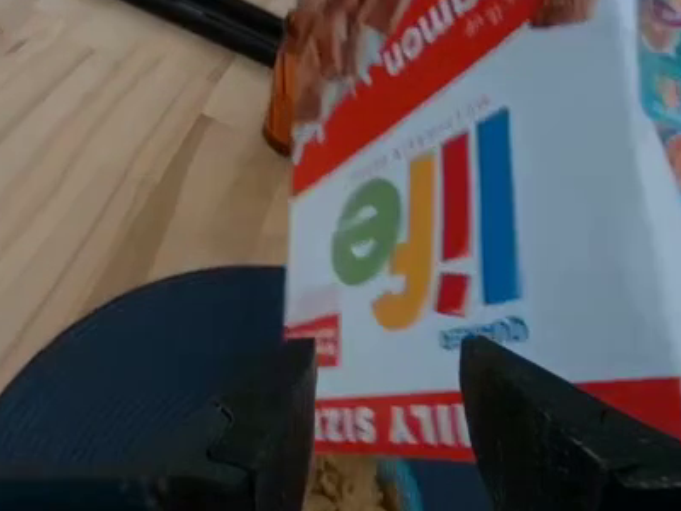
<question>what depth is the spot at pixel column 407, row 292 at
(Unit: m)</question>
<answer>0.216</answer>
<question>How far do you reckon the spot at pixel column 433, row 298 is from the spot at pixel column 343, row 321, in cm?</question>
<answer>5.4</answer>
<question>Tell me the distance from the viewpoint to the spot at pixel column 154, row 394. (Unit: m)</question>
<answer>0.350</answer>
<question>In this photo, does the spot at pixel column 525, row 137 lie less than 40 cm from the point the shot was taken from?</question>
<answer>Yes.</answer>
